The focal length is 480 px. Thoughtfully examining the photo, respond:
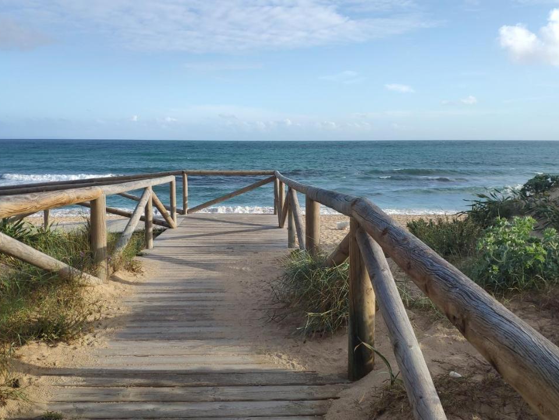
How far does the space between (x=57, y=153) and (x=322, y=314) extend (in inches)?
2195

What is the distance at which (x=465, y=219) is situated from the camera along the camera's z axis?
23.2 feet

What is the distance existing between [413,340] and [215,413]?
1.16m

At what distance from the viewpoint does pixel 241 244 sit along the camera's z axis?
7234 mm

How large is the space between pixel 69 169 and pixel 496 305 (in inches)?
1586

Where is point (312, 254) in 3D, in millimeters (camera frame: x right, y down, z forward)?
(327, 446, 4781)

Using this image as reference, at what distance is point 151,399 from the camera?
8.74 ft

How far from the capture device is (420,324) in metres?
3.73

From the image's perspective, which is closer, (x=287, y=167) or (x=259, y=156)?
(x=287, y=167)

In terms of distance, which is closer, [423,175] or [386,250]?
[386,250]

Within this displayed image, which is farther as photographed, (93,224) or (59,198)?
(93,224)

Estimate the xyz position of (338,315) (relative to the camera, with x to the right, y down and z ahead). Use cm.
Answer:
(45, 81, 370)

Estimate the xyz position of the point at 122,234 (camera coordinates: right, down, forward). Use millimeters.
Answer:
(-1853, 292, 5560)

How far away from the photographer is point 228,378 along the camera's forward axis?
2.97m

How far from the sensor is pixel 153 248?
6832 millimetres

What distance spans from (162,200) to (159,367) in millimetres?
19548

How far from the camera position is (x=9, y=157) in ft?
152

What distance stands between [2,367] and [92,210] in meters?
2.15

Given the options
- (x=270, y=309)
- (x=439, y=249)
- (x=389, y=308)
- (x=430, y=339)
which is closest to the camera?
(x=389, y=308)

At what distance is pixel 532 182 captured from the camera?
8298mm

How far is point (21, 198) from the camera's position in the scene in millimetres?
3242

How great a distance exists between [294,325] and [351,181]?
27.0m

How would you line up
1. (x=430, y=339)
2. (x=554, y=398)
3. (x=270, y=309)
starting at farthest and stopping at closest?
(x=270, y=309)
(x=430, y=339)
(x=554, y=398)
